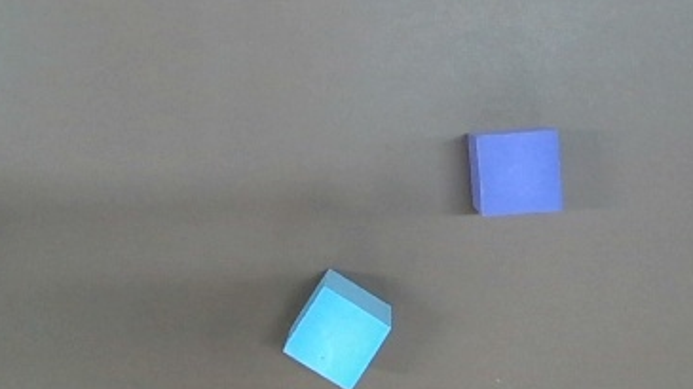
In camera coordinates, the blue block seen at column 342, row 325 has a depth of 54.4 centimetres.
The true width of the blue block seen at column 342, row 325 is 6.0 centimetres.
